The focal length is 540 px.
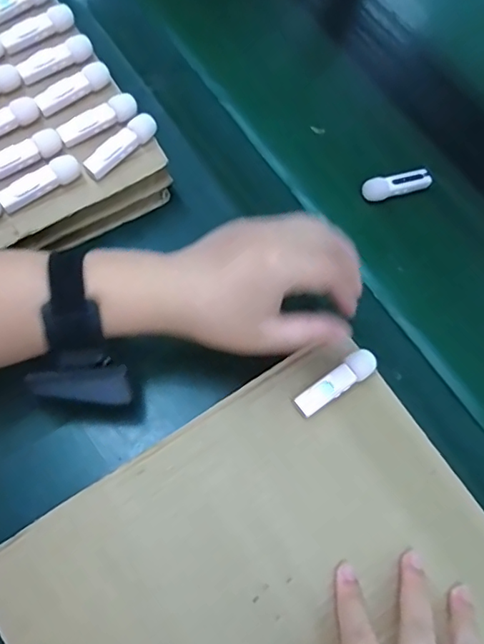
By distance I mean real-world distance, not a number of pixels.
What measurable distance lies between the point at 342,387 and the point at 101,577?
0.201 metres

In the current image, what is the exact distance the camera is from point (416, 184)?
0.500 metres

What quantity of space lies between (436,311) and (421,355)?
0.138 ft

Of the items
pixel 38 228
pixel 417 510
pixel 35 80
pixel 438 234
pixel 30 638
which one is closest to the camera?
pixel 30 638

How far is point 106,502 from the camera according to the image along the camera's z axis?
34.8cm

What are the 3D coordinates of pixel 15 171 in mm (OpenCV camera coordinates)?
(-175, -116, 410)

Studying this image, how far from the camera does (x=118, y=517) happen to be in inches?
13.66

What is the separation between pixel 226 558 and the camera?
34.7 centimetres

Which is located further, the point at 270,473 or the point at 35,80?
the point at 35,80

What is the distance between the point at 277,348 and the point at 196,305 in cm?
5.9

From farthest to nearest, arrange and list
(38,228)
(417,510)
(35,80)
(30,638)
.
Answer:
(35,80) → (38,228) → (417,510) → (30,638)

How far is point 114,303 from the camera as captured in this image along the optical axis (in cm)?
32.3

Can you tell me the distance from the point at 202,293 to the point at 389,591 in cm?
22.4

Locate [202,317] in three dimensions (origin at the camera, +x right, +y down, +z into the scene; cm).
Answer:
(-2.4, -0.3, 32.5)

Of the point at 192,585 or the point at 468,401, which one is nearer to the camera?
the point at 192,585

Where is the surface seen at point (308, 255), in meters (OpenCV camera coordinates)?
(0.039, -0.039, 0.323)

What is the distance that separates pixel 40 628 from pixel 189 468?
130mm

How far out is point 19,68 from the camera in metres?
0.435

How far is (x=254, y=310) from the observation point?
1.066 feet

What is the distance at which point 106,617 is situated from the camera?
1.074 feet

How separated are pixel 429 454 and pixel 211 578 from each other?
16.9 centimetres

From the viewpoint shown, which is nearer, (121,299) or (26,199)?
(121,299)

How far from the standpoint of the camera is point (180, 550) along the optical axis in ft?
1.138
